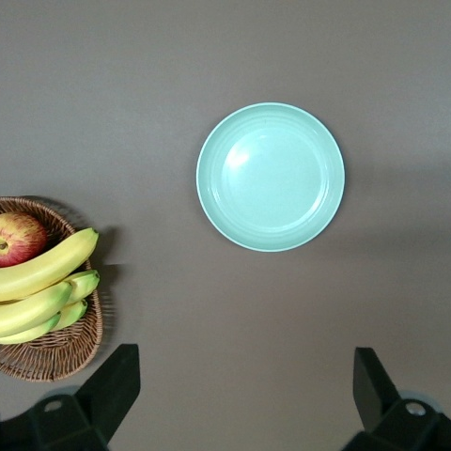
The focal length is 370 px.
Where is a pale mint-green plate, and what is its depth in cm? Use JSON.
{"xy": [271, 171], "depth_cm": 50.5}
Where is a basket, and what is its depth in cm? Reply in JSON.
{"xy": [55, 356], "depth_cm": 55.4}
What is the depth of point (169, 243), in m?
0.531
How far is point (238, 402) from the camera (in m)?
0.582
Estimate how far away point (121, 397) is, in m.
0.133
